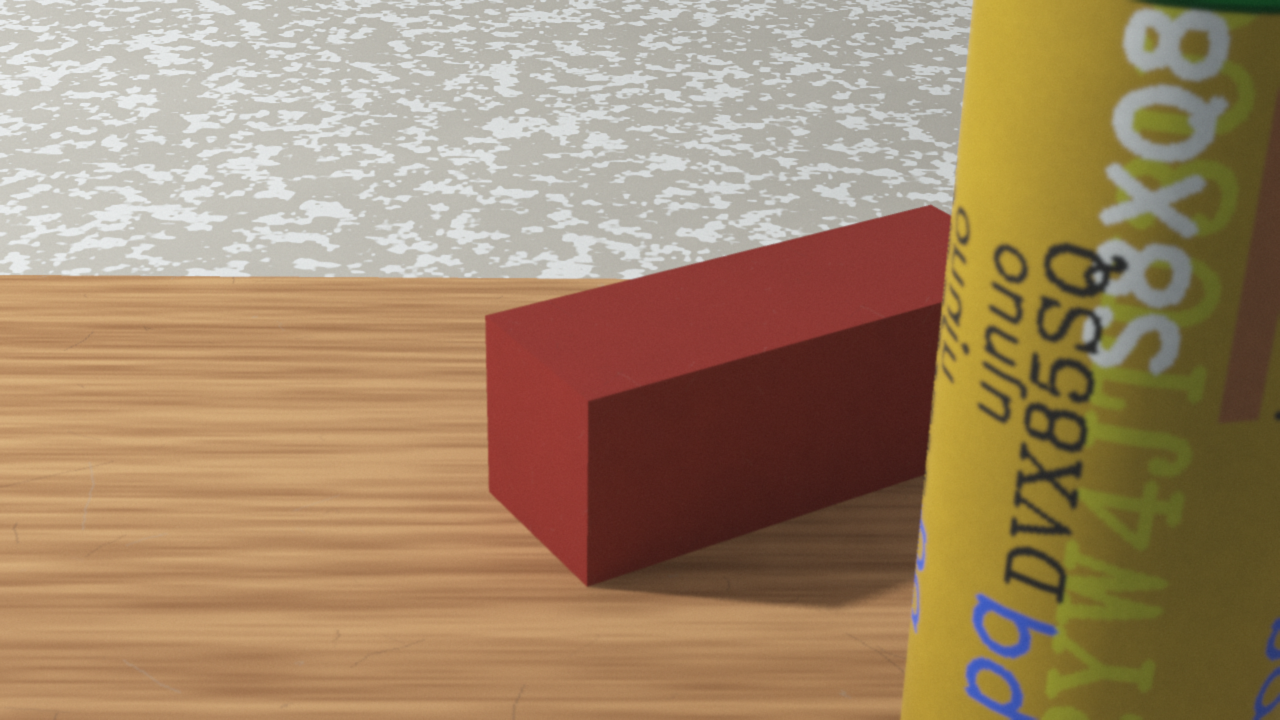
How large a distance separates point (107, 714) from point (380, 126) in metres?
0.256

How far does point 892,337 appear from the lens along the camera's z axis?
352mm

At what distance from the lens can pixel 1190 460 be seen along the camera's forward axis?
9.19 inches

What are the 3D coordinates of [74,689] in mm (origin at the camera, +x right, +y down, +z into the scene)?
(-90, 52, 310)

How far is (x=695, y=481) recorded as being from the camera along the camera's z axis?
34.1 centimetres

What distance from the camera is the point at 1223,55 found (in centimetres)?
21.0

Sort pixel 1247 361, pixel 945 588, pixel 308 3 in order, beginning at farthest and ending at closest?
1. pixel 308 3
2. pixel 945 588
3. pixel 1247 361

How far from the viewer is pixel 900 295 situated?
35.8 cm

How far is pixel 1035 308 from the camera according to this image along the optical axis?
0.765 feet

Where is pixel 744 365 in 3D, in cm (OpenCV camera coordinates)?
(1.8, 0.1, 33.6)

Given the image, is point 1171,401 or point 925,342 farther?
point 925,342

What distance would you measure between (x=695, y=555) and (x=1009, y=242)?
0.420 feet

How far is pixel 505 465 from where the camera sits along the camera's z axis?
35.5 centimetres

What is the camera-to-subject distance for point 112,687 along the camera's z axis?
31.0 centimetres

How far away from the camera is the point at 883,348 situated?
0.352m

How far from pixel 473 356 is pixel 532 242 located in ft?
0.197

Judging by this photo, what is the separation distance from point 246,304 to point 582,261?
0.078 metres

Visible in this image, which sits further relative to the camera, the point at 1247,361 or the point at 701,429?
the point at 701,429

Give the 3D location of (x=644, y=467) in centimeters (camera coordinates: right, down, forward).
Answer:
(0.1, 1.8, 33.3)

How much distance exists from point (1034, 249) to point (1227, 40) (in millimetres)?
34

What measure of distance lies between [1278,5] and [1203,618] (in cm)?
7.9

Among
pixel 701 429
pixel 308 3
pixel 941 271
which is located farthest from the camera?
pixel 308 3
